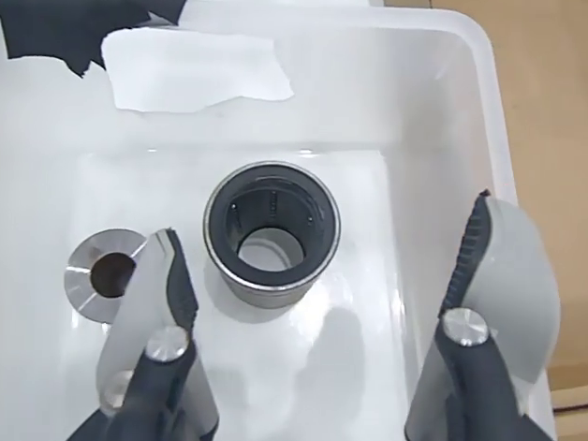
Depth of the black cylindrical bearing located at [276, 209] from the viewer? 19.4 cm
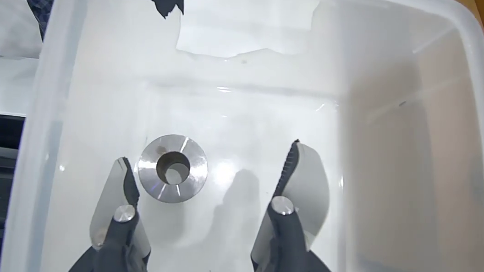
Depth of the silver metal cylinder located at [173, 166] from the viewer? 12.6 cm
